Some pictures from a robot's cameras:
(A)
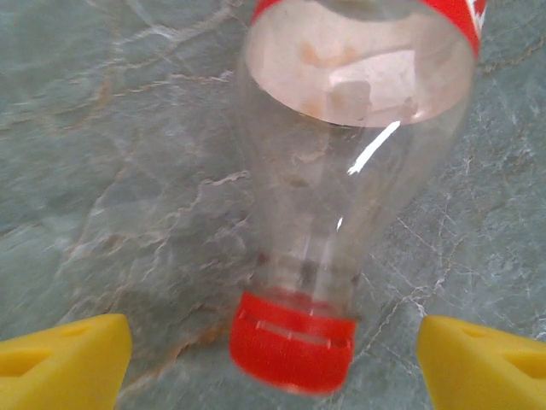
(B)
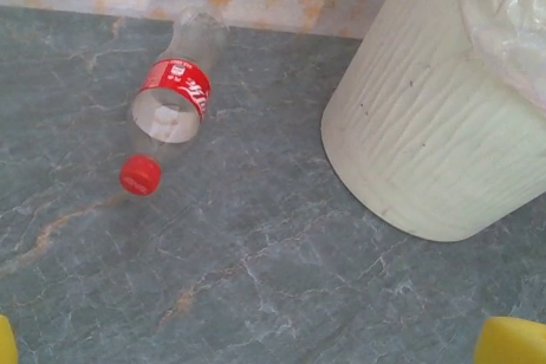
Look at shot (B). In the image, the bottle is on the left.
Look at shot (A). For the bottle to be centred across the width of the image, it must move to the left.
